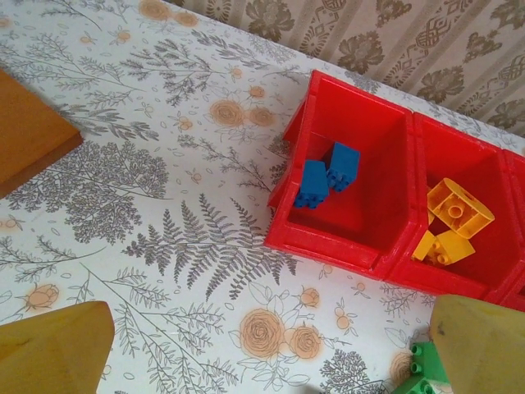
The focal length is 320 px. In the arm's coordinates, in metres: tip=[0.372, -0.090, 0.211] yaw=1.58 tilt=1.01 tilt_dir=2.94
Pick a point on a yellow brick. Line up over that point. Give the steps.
Yellow brick: at (451, 203)
Spot straight below the gripper: (194, 355)
Error right in the image ~ 0.244 m
Error up in the image ~ 0.142 m
Image right, in the arm's axes = (cos(yaw), sin(yaw)) = (cos(1.58), sin(1.58)) = (-0.009, 1.000)
Image up, in the arm's axes = (-sin(yaw), cos(yaw)) = (-1.000, -0.009)
Move = error right * image right + error up * image up = 0.244 * (-0.009, 1.000) + 0.142 * (-1.000, -0.009) = (-0.144, 0.243) m
Goal = tip + move = (0.372, -0.090) + (-0.144, 0.243) = (0.228, 0.153) m
Distance to move = sqrt((-0.144)**2 + 0.243**2) = 0.282 m
Lined up to begin with (within 0.02 m)? 0.282 >= 0.02, so no
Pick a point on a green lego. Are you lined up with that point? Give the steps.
Green lego: at (425, 364)
Spot straight below the gripper: (194, 355)
Error right in the image ~ 0.207 m
Error up in the image ~ -0.008 m
Image right, in the arm's axes = (cos(yaw), sin(yaw)) = (cos(1.58), sin(1.58)) = (-0.009, 1.000)
Image up, in the arm's axes = (-sin(yaw), cos(yaw)) = (-1.000, -0.009)
Move = error right * image right + error up * image up = 0.207 * (-0.009, 1.000) + (-0.008) * (-1.000, -0.009) = (0.006, 0.207) m
Goal = tip + move = (0.372, -0.090) + (0.006, 0.207) = (0.378, 0.117) m
Distance to move = sqrt(0.006**2 + 0.207**2) = 0.207 m
Lined up (within 0.02 m)? 0.207 >= 0.02, so no
